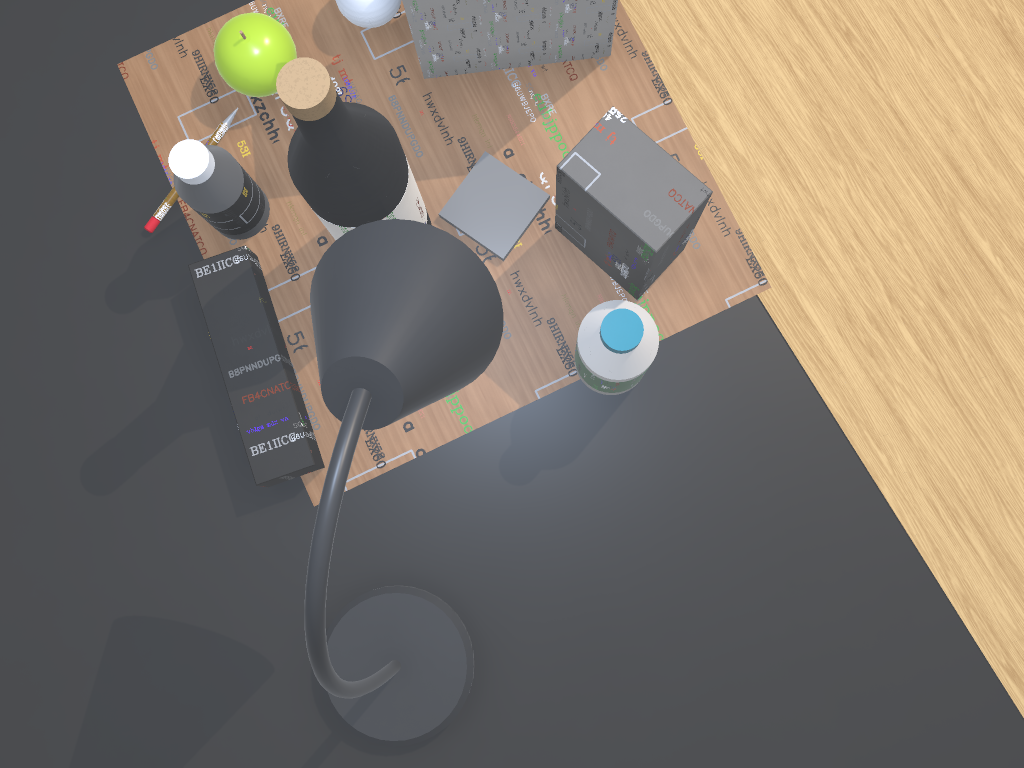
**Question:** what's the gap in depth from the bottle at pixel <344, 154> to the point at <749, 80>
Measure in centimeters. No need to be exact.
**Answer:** Close to 103 centimetres.

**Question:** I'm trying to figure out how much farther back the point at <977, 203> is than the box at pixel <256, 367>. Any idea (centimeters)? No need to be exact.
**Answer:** Roughly 81 centimetres.

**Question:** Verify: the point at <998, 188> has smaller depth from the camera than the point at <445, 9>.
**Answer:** nope

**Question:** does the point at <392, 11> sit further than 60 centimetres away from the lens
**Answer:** yep

